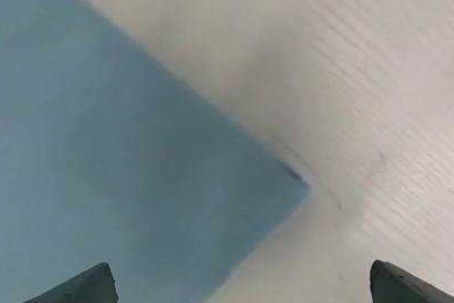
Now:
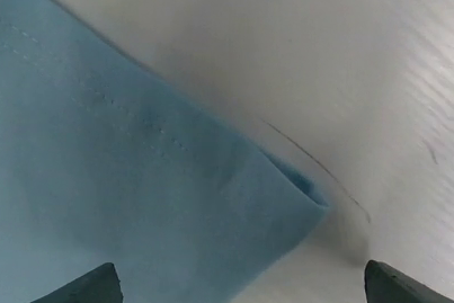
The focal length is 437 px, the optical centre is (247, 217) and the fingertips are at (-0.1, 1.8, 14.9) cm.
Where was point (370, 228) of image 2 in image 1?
[341, 214]
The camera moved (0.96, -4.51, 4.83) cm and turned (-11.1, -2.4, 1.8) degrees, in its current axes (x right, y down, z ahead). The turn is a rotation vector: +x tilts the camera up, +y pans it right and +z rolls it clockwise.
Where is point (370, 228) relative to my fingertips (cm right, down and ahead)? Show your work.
Same point in image 1: (341, 214)
Lens distortion: small
Corrected for the turn = (341, 214) rotated by (11.1, 2.4, -1.8) degrees = (361, 124)
Disparity in y = 124 - 228 = -104 px
Pixels from centre = 124 - 217 = -93 px
Depth = (focal length * move down - pixels from centre * move ahead) / disparity = (437 * (-4.51) - (-93) * 4.83) / (-104) = (-1970.87 - (-449.19)) / (-104) = -1521.68 / (-104) = 14.6 cm
Right of the camera = (x - centre x) * depth / focal length = (370 - 247) * 14.6 / 437 = 4.1 cm
Down from the camera = (y - centre y) * depth / focal length = (228 - 217) * 14.6 / 437 = 0.4 cm
Offset = (right, down, depth) - fingertips = (4.1, 0.4, 14.6) - (-0.1, 1.8, 14.9) = (4.2, -1.4, -0.3) cm
If I closed now, would that point be between the fingertips? maybe
